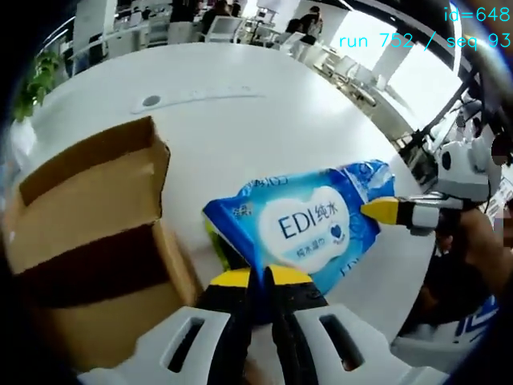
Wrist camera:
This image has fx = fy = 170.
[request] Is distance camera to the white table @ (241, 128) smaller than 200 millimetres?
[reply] No.
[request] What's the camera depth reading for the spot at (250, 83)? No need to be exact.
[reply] 365 millimetres.
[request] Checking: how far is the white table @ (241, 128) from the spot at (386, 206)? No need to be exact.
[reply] 237 millimetres.
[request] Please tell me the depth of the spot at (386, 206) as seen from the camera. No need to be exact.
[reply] 145 millimetres.
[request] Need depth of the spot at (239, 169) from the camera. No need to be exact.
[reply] 222 millimetres.
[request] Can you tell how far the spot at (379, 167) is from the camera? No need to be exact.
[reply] 221 millimetres.
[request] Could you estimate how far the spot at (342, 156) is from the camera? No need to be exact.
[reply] 309 millimetres.
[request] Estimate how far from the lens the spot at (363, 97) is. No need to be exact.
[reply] 2629 millimetres.
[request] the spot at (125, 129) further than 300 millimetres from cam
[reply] No.
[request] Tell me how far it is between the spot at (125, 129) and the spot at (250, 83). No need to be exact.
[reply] 323 millimetres.
